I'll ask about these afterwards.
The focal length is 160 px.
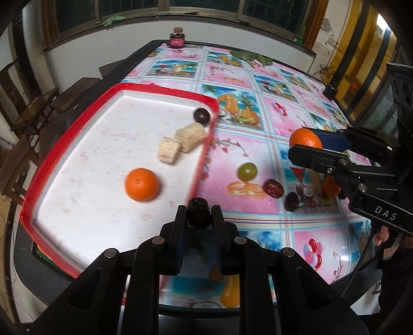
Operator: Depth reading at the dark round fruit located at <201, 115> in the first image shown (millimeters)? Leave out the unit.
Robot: 229
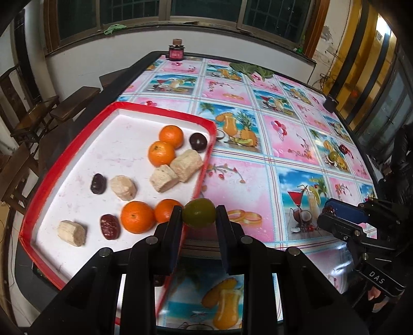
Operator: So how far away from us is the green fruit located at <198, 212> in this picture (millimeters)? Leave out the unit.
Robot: 111
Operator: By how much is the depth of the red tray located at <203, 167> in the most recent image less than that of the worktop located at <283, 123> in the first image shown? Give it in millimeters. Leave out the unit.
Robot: 84
